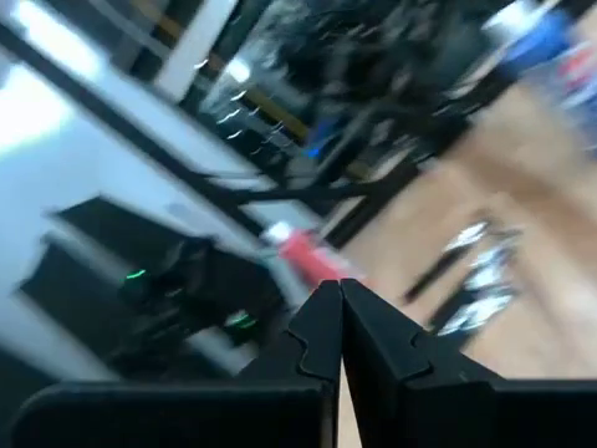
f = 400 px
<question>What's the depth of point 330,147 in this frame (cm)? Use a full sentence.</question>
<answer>Point 330,147 appears at a camera distance of 113.2 centimeters.</answer>
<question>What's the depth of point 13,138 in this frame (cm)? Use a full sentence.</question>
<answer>Point 13,138 appears at a camera distance of 319.6 centimeters.</answer>
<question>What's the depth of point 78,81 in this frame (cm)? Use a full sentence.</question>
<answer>Point 78,81 appears at a camera distance of 69.3 centimeters.</answer>
